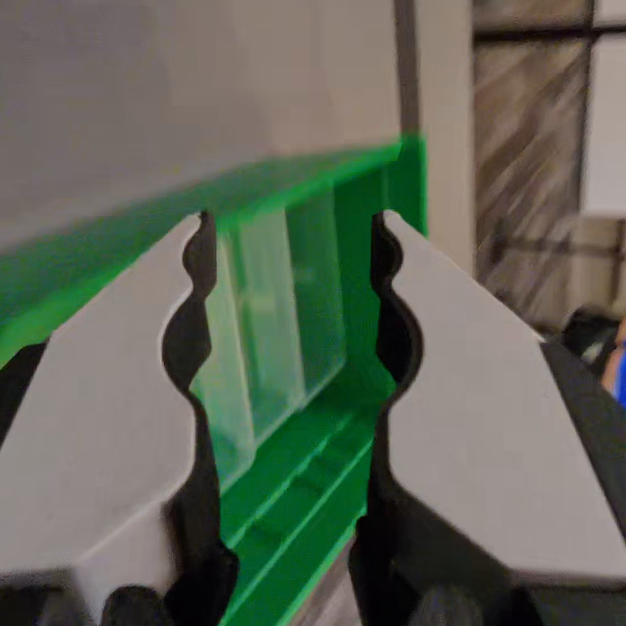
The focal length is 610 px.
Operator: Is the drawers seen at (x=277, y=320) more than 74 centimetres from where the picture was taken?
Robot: no
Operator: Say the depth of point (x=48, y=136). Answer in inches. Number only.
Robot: 10.4
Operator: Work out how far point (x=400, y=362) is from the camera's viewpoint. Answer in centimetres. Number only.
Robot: 10.6
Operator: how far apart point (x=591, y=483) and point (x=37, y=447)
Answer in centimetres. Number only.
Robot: 6.7
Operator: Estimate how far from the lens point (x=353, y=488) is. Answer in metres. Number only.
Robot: 0.395
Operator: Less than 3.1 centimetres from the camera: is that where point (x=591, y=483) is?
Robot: no
